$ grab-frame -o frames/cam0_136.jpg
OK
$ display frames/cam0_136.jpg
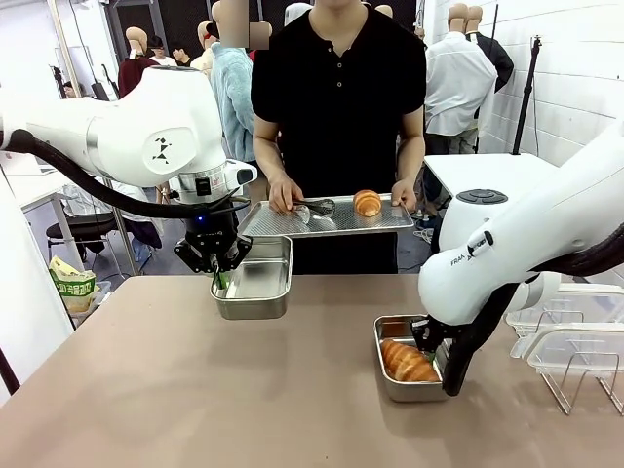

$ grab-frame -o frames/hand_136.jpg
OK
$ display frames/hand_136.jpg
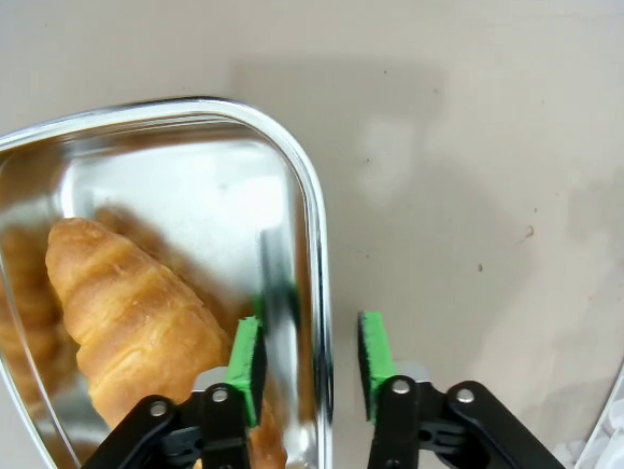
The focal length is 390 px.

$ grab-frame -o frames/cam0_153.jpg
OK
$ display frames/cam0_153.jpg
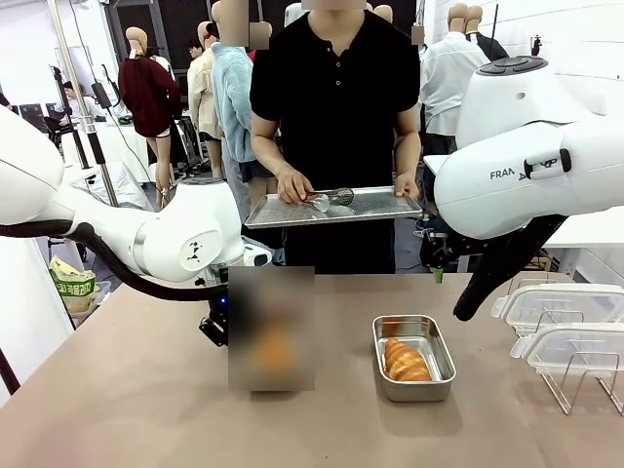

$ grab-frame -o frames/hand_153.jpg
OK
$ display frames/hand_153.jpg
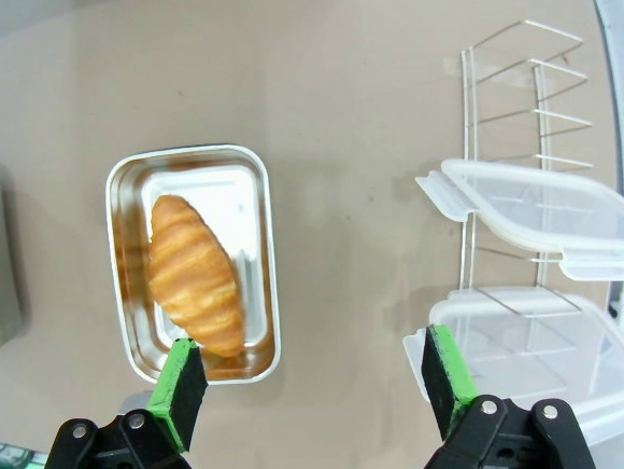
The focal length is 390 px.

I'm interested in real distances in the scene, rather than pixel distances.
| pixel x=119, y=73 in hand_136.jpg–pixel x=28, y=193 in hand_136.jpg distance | 6.6 centimetres |
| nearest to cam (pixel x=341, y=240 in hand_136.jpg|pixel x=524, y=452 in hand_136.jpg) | Pixel x=524, y=452 in hand_136.jpg |
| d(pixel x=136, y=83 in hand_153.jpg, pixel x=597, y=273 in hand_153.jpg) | 38.2 centimetres |
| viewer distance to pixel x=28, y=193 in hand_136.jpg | 13.9 centimetres |
